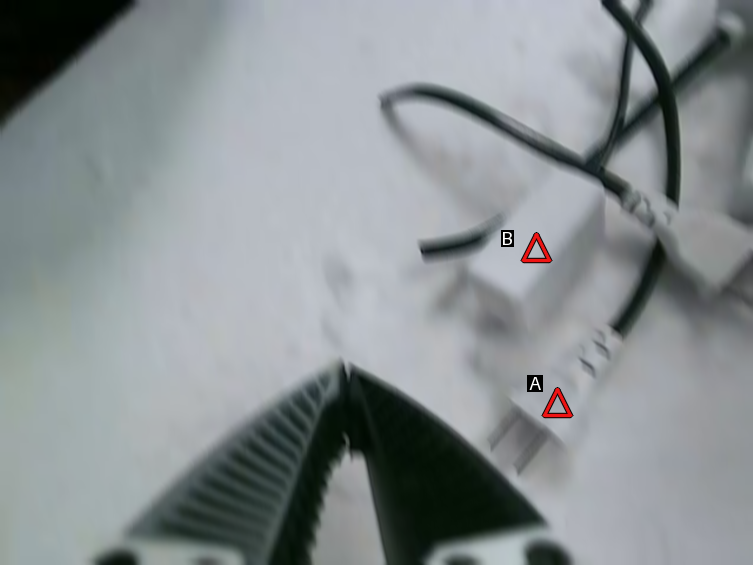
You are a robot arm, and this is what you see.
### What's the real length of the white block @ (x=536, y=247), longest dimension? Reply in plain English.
I'd put the white block @ (x=536, y=247) at 45 millimetres.

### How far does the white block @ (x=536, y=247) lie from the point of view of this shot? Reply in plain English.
Maybe 140 millimetres.

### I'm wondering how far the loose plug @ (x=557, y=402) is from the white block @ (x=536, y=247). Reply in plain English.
Best guess: 45 millimetres.

